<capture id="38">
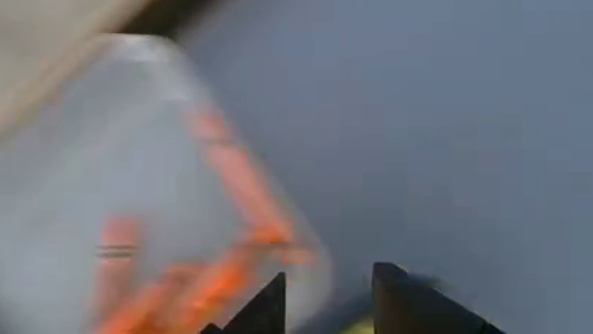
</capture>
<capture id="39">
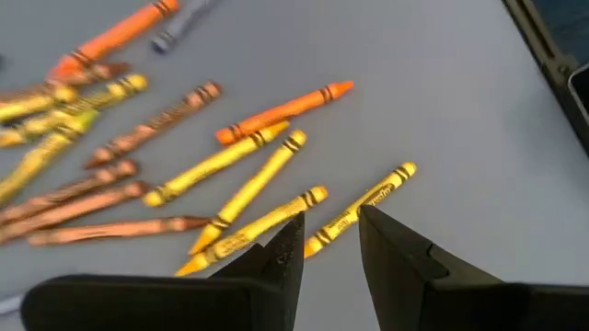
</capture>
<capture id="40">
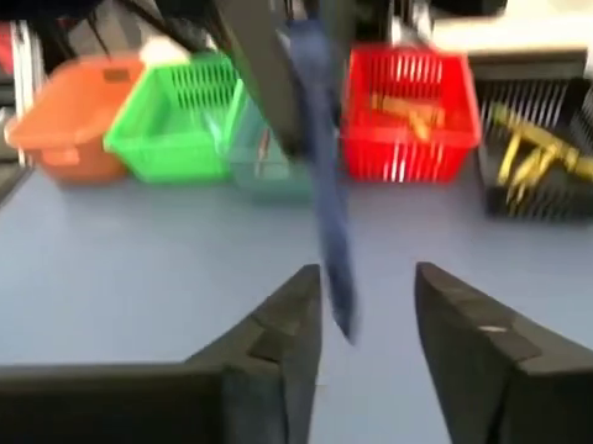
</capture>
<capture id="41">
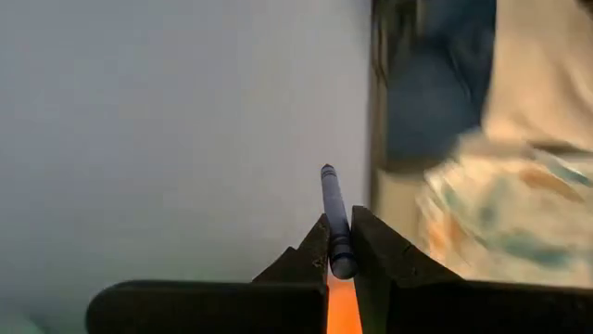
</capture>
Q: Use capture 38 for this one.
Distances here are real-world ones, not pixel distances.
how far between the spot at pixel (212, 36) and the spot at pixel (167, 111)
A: Around 4.4 centimeters.
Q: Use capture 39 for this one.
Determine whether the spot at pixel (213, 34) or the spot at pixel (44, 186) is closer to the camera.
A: That would be the spot at pixel (44, 186).
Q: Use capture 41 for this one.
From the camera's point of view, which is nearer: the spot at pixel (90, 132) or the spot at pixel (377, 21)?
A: The spot at pixel (90, 132) is closest.
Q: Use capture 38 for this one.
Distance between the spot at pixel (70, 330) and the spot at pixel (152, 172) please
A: It comes to 9.6 centimeters.
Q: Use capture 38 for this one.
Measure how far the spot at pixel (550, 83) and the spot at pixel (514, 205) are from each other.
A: That's roughly 5.8 centimeters.
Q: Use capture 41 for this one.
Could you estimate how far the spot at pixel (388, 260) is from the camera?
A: It's 6.6 centimeters away.
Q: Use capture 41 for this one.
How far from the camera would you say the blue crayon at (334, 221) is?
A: I'd say 9.4 centimeters.
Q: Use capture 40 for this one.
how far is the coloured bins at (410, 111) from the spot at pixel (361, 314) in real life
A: Somewhere around 23.5 centimeters.
